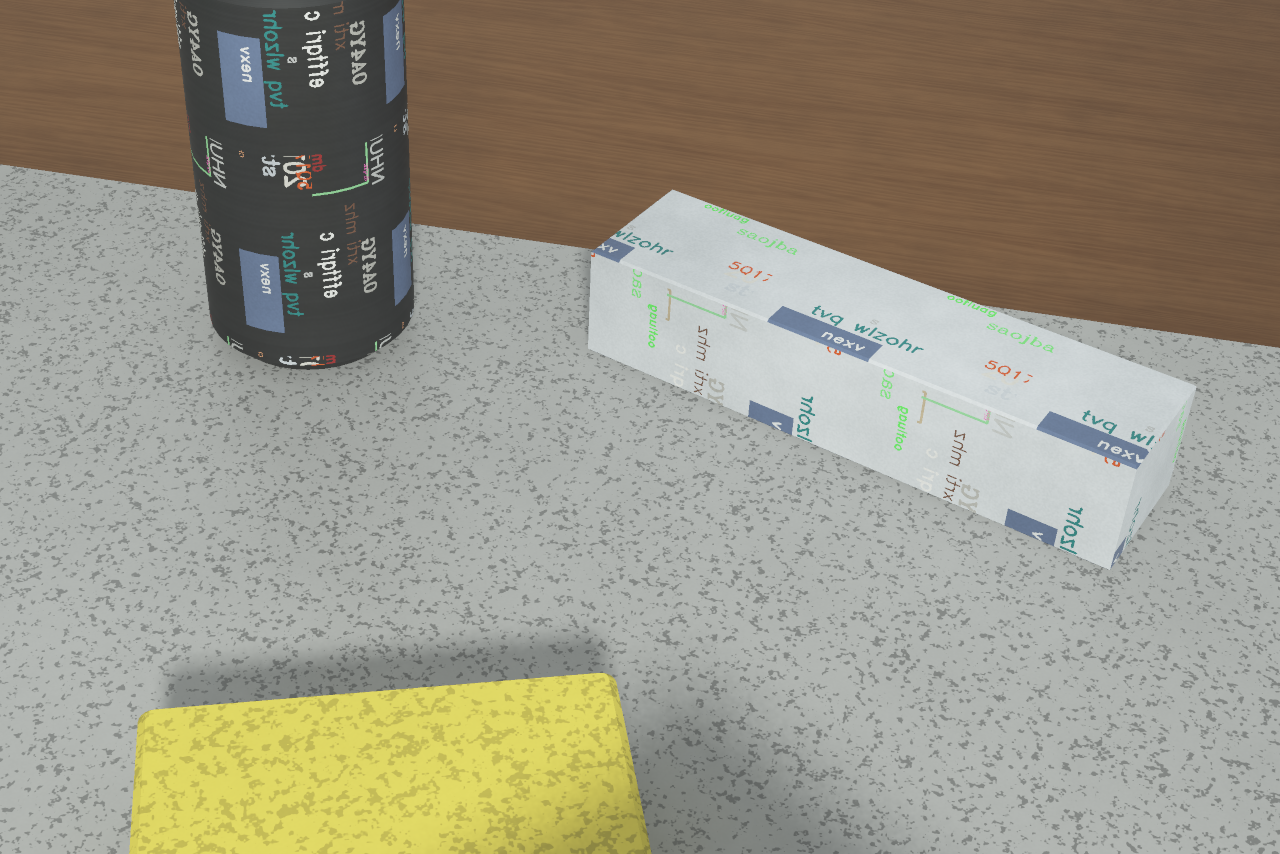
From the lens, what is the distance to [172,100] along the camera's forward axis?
87.37 inches

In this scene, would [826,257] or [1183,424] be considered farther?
[826,257]

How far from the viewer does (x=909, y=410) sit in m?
0.556

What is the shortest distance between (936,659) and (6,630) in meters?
0.250

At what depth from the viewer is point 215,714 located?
17.30 inches

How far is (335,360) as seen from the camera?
0.597 metres

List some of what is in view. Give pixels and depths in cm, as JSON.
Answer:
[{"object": "box", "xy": [891, 373], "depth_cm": 55.3}]

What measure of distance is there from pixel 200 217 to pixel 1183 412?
0.988 feet

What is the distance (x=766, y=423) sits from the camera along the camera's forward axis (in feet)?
1.938

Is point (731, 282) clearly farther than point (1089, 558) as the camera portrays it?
Yes

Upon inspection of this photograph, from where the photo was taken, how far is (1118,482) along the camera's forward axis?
0.527m

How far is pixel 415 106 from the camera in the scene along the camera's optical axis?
223.4 centimetres

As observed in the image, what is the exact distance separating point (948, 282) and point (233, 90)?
151.6 centimetres

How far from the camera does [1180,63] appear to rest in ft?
7.912

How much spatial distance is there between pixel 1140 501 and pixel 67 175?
1.302ft

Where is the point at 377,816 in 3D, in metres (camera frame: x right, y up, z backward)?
(-0.058, -0.086, -0.418)

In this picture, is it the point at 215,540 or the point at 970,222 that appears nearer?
the point at 215,540

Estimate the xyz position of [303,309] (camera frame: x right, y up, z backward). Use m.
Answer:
(-0.103, 0.036, -0.582)
